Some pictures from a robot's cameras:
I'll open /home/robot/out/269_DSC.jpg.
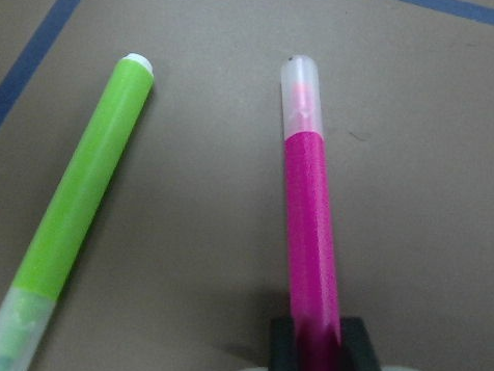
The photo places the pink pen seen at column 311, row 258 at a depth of 15.9 centimetres.
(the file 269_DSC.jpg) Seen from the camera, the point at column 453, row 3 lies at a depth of 22.2 centimetres.
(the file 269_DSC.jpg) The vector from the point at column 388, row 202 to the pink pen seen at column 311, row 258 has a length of 4.5 centimetres.
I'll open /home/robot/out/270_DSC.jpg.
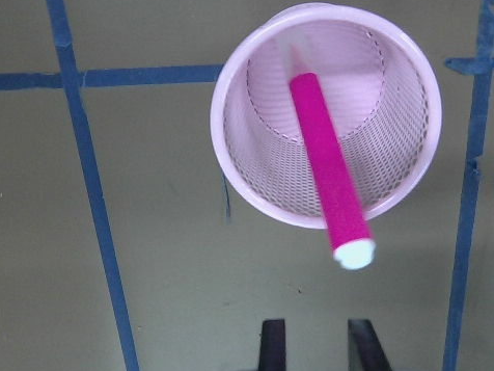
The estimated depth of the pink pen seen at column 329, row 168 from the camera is 20.3 centimetres.
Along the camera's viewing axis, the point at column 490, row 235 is 30.7 centimetres out.
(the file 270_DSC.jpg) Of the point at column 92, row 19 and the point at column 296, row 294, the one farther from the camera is the point at column 296, row 294.
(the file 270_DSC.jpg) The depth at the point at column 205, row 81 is 28.4 centimetres.
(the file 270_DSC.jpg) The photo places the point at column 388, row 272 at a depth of 32.6 centimetres.
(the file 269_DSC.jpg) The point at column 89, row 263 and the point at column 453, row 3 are 19.7 centimetres apart.
